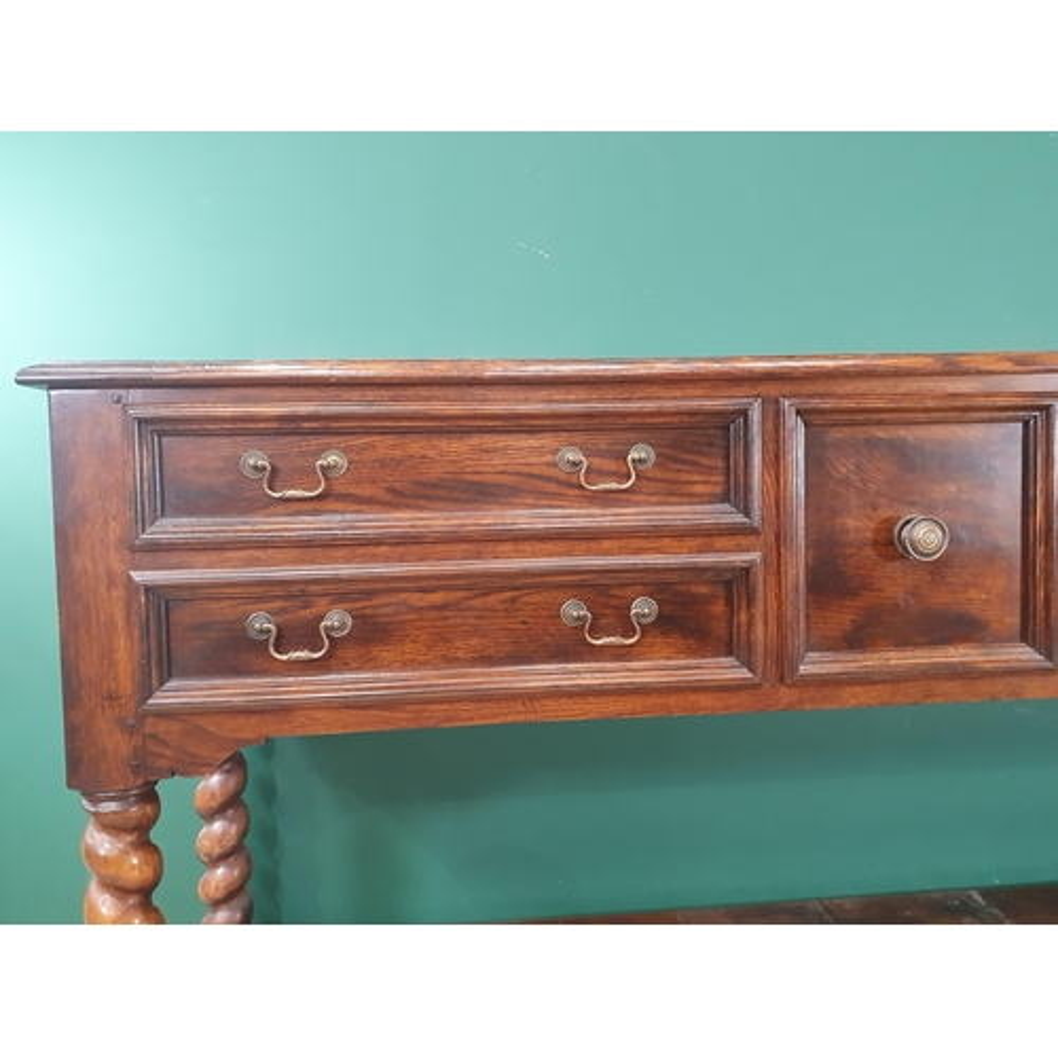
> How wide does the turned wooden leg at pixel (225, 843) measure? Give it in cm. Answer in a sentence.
The turned wooden leg at pixel (225, 843) measures 5.9 centimeters across.
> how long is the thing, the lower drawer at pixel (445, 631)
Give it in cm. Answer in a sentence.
The physical length of the lower drawer at pixel (445, 631) comes to roughly 61.0 centimeters.
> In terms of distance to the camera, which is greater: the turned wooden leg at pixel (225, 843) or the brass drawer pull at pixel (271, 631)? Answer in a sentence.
Of the turned wooden leg at pixel (225, 843) and the brass drawer pull at pixel (271, 631), the one with the larger depth is the turned wooden leg.
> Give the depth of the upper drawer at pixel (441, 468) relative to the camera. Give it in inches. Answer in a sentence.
The distance from the camera to the upper drawer at pixel (441, 468) is 50.4 inches.
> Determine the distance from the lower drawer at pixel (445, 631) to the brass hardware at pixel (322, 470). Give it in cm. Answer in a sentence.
The distance from the lower drawer at pixel (445, 631) to the brass hardware at pixel (322, 470) is 20.1 centimeters.
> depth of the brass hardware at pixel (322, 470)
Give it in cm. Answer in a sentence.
Seen from the camera, the brass hardware at pixel (322, 470) lies at a depth of 126.8 centimeters.
